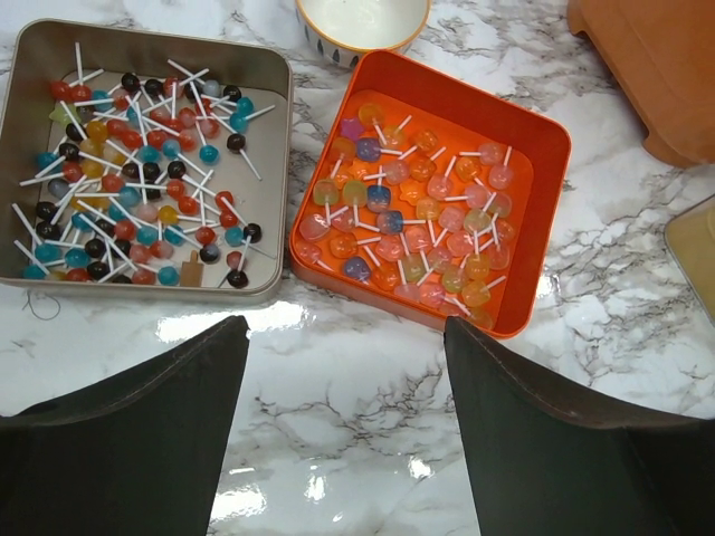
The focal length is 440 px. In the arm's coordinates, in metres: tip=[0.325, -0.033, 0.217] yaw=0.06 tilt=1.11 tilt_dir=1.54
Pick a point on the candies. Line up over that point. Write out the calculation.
Candies: pixel (145, 158)
Going straight down, the gripper lands at: (307, 355)
Gap right in the image: about -0.128 m
Gap up in the image: about 0.148 m
Image right, in the arm's axes = (cos(yaw), sin(yaw)) = (cos(0.06), sin(0.06)) = (0.998, 0.060)
Image up, in the arm's axes = (-sin(yaw), cos(yaw)) = (-0.060, 0.998)
Move = gap right * image right + gap up * image up = -0.128 * (0.998, 0.060) + 0.148 * (-0.060, 0.998) = (-0.137, 0.140) m
Target = tip + move = (0.325, -0.033) + (-0.137, 0.140) = (0.188, 0.107) m
Distance to move = sqrt((-0.137)^2 + 0.140^2) = 0.196 m
Lined up before the move (within 0.02 m)? 0.196 >= 0.02, so no
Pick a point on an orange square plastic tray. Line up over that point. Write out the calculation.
Orange square plastic tray: pixel (534, 223)
Going straight down, the gripper lands at: (307, 355)
Gap right in the image: about 0.183 m
Gap up in the image: about 0.106 m
Image right, in the arm's axes = (cos(yaw), sin(yaw)) = (cos(0.06), sin(0.06)) = (0.998, 0.060)
Image up, in the arm's axes = (-sin(yaw), cos(yaw)) = (-0.060, 0.998)
Move = gap right * image right + gap up * image up = 0.183 * (0.998, 0.060) + 0.106 * (-0.060, 0.998) = (0.176, 0.117) m
Target = tip + move = (0.325, -0.033) + (0.176, 0.117) = (0.501, 0.084) m
Distance to move = sqrt(0.176^2 + 0.117^2) = 0.211 m
Lined up before the move (within 0.02 m)? 0.211 >= 0.02, so no
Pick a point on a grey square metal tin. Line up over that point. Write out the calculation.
Grey square metal tin: pixel (268, 123)
Going straight down, the gripper lands at: (307, 355)
Gap right in the image: about -0.038 m
Gap up in the image: about 0.191 m
Image right, in the arm's axes = (cos(yaw), sin(yaw)) = (cos(0.06), sin(0.06)) = (0.998, 0.060)
Image up, in the arm's axes = (-sin(yaw), cos(yaw)) = (-0.060, 0.998)
Move = gap right * image right + gap up * image up = -0.038 * (0.998, 0.060) + 0.191 * (-0.060, 0.998) = (-0.049, 0.188) m
Target = tip + move = (0.325, -0.033) + (-0.049, 0.188) = (0.276, 0.155) m
Distance to move = sqrt((-0.049)^2 + 0.188^2) = 0.194 m
Lined up before the move (within 0.02 m)? 0.194 >= 0.02, so no
